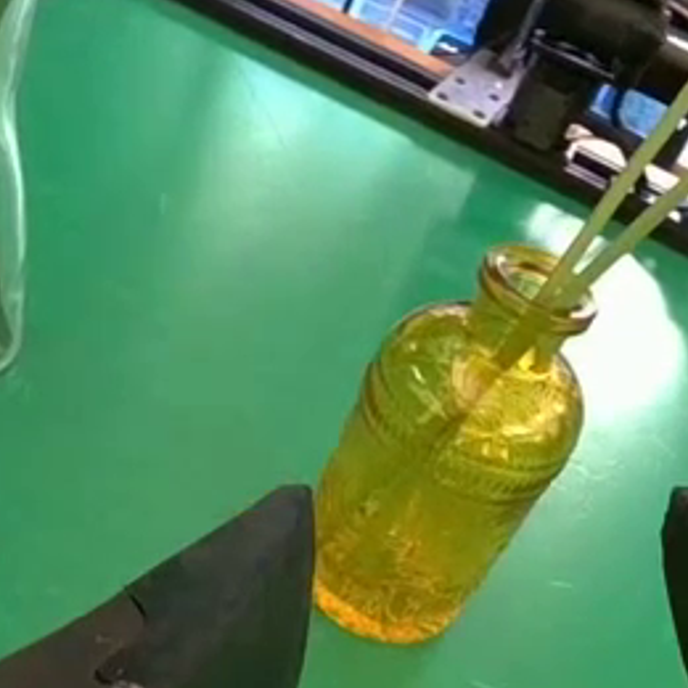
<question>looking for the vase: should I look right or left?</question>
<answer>Right</answer>
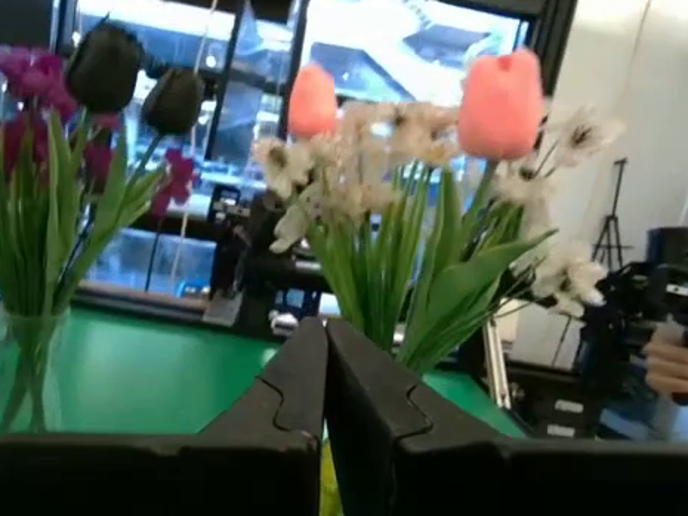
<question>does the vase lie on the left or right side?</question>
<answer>Left</answer>
